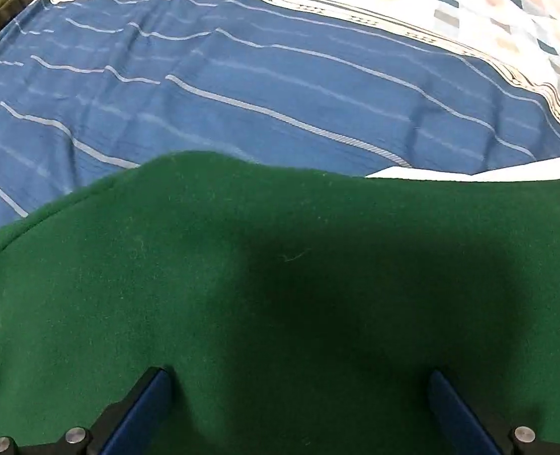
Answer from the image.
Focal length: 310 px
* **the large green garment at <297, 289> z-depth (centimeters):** 10.8
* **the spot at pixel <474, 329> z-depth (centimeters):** 9.4
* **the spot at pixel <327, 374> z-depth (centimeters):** 9.6
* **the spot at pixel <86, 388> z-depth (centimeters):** 10.3
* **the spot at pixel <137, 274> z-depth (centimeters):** 11.7
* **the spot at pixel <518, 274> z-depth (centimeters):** 9.7
